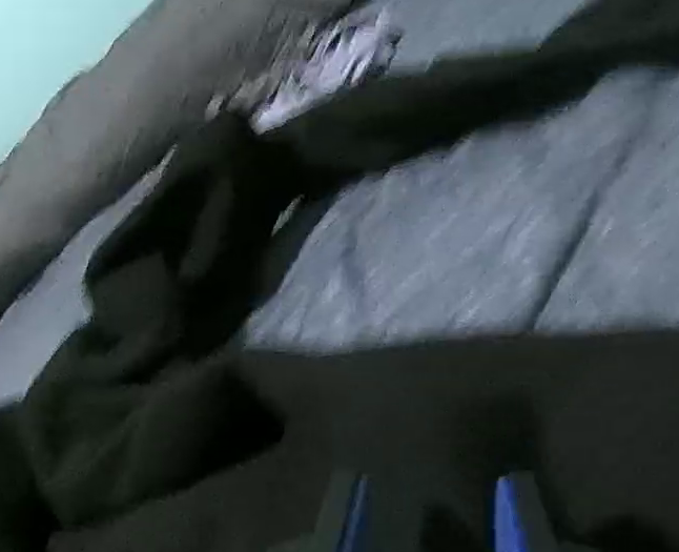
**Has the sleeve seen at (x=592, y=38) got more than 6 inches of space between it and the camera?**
yes

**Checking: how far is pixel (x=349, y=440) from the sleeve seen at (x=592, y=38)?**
9.1 inches

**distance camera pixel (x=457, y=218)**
12.4 inches

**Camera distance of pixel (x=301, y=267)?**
15.4 inches

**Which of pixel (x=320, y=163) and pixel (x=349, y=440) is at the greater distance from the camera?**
pixel (x=320, y=163)

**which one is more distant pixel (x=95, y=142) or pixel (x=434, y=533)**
pixel (x=95, y=142)

